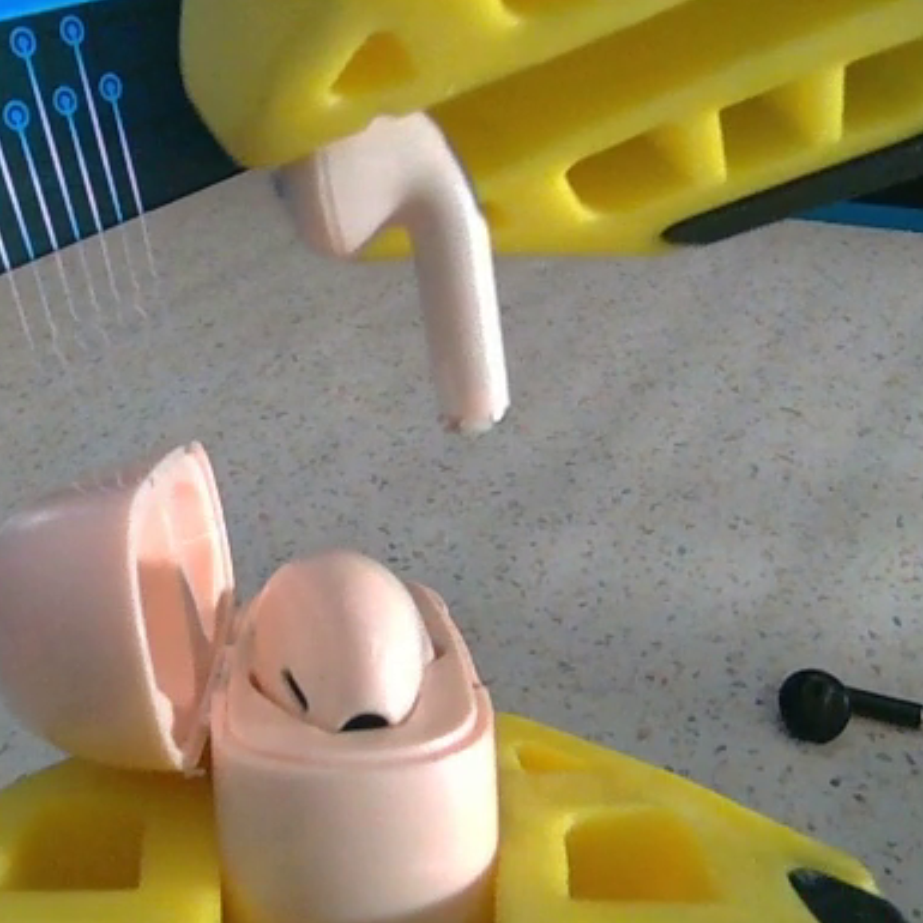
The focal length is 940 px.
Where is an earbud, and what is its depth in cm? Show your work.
Location: (334, 626)
Opposite edges: (251, 649), (428, 634)
Size in pixels = √((428 - 251)² + (649 - 634)²) = 178 px
Real size ≈ 1.3 cm
Distance from the camera = focal length × real size / size in pixels = 940 × 1.3 / 178 = 6.9 cm
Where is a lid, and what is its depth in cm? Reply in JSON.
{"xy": [111, 578], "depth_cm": 5.9}
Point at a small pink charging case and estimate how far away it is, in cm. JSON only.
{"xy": [356, 833], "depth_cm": 5.7}
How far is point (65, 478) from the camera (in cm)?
36.1
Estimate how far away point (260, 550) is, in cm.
30.7
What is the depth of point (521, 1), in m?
0.060
